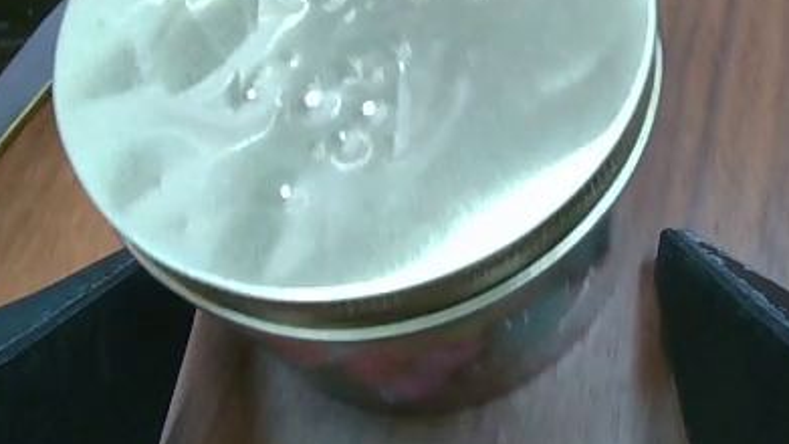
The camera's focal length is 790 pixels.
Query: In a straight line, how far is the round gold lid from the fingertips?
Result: 6.0 cm
